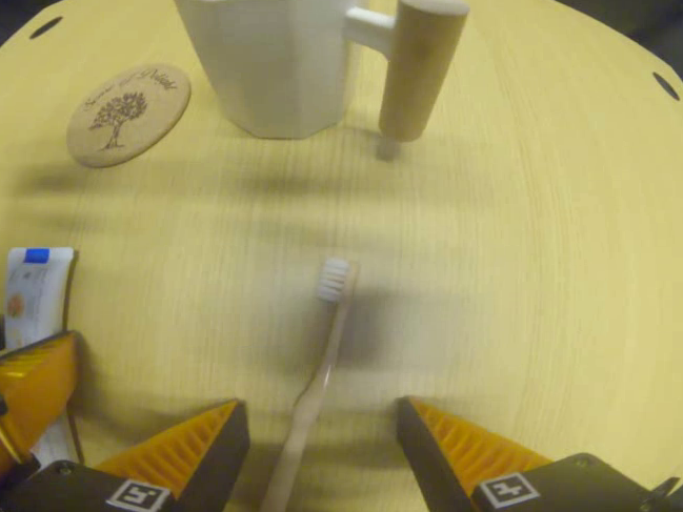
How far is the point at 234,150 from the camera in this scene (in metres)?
0.164

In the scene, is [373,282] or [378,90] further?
[378,90]

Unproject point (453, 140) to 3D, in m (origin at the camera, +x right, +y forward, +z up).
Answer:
(0.064, 0.175, 0.075)

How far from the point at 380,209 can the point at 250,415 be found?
126 mm

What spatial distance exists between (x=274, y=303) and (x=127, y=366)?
0.277 ft

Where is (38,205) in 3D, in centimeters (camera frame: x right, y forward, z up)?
(-19.2, 14.7, 3.9)

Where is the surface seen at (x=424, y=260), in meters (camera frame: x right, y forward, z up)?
(0.040, 0.157, -0.002)

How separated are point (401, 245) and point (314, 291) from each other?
0.048 metres

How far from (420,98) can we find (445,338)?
118mm

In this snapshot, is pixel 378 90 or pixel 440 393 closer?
pixel 440 393

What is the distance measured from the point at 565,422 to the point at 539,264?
0.350ft

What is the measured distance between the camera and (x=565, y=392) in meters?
0.144

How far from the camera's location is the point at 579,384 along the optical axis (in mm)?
145

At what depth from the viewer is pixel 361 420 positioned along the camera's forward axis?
13.7 cm

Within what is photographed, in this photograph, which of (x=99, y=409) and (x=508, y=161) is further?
(x=508, y=161)

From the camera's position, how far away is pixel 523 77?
0.647ft

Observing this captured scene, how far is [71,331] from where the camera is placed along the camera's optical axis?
0.427 ft

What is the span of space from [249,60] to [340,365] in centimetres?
14.9

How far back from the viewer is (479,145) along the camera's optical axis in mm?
176

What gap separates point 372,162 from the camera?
16.7 centimetres

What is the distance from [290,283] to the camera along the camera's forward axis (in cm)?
15.0
